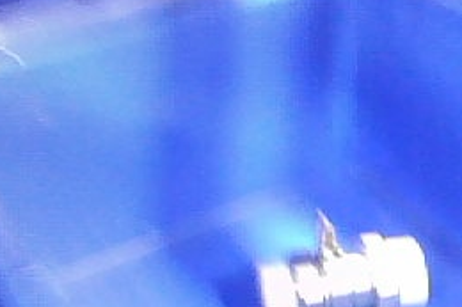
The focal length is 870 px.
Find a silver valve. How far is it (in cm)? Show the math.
Location: (379, 281)
Endpoints: (257, 277), (425, 259)
Span in the image = √((425 - 257)² + (277 - 259)²) = 169 px
Physical span ≈ 9.8 cm
Distance = focal length · physical span / span in the image = 870 · 9.8 / 169 = 50.4 cm
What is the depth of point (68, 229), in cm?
55.2
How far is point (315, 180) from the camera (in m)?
0.626
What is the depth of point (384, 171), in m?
0.619
